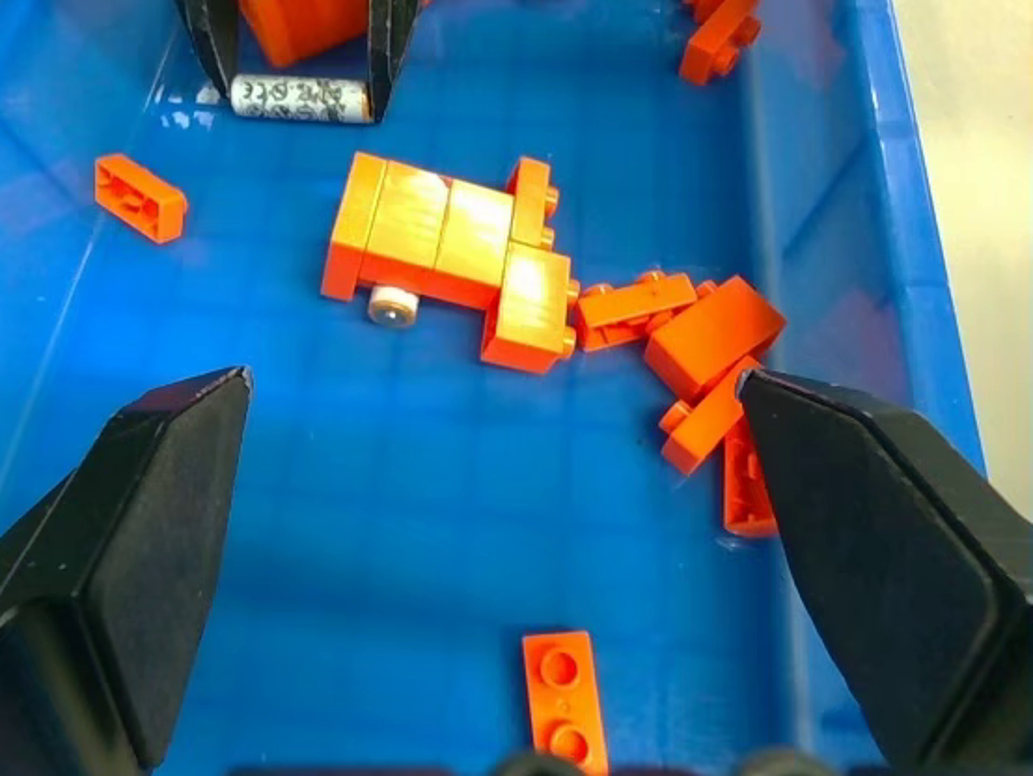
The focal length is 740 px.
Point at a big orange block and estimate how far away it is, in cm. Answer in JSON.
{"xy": [558, 661], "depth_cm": 16.0}
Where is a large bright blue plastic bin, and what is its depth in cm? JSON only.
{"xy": [439, 504], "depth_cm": 18.4}
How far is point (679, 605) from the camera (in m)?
0.170
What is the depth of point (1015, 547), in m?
0.060
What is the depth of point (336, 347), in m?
0.205
